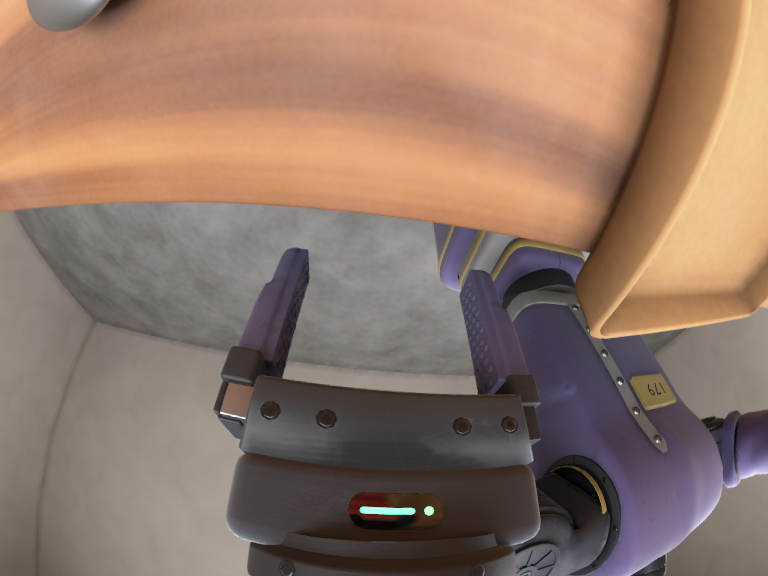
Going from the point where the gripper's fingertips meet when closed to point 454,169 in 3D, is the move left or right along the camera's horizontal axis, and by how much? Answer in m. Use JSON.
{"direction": "right", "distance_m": 0.016}

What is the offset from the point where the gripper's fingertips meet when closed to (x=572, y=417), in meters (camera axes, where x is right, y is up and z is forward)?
(0.157, -0.116, 0.072)

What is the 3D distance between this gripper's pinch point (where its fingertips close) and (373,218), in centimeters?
97.7

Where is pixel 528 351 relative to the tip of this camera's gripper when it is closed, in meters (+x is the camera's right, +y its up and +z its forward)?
(0.145, -0.071, 0.148)

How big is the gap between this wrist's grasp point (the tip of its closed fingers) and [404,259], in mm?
1115

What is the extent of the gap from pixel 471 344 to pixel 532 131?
0.262ft

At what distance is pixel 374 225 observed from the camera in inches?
43.32

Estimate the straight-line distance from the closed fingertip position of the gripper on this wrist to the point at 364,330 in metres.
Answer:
1.58

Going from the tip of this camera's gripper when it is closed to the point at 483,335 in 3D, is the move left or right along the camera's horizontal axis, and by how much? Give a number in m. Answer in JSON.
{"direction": "right", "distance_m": 0.034}

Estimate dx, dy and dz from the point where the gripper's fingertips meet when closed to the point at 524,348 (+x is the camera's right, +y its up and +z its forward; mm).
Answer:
(145, -70, 156)

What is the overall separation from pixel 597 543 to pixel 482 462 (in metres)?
0.19

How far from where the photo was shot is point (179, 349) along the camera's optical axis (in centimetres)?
195.4

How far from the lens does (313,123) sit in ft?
0.21

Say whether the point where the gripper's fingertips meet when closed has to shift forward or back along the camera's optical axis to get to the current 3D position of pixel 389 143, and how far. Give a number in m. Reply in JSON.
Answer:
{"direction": "back", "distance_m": 0.062}

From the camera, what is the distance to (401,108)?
61mm

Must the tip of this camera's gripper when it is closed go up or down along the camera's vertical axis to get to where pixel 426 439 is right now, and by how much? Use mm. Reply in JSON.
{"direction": "down", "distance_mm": 40}

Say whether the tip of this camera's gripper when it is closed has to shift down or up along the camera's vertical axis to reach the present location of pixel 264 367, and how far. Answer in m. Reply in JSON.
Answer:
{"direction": "down", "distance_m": 0.030}

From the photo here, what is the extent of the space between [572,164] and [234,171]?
9.5 cm

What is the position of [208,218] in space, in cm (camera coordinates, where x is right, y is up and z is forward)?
(-72.0, 28.5, 106.7)

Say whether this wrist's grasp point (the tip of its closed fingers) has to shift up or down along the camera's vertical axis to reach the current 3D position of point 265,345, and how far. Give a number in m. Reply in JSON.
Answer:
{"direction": "down", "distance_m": 0.024}
